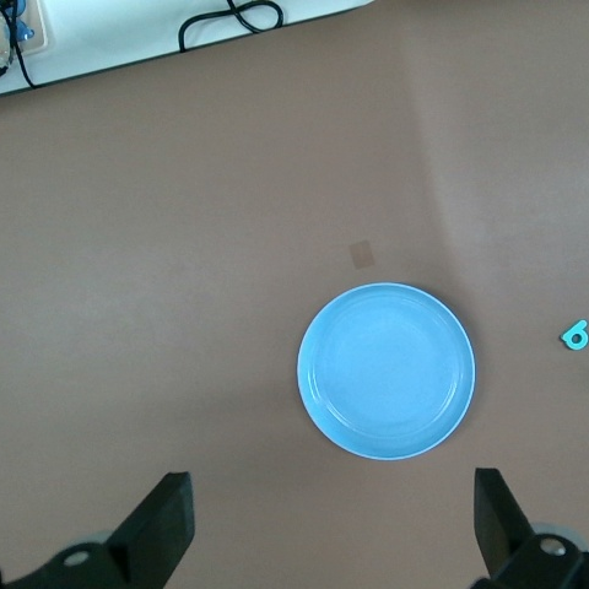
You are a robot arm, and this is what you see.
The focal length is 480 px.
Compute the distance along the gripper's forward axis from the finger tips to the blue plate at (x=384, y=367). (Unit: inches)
Around 15.0 inches to go.

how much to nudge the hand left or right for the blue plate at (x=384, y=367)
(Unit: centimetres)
Maybe 3.1 centimetres to the right.

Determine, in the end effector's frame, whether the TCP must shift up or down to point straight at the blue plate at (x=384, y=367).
It's down in the gripper's frame.

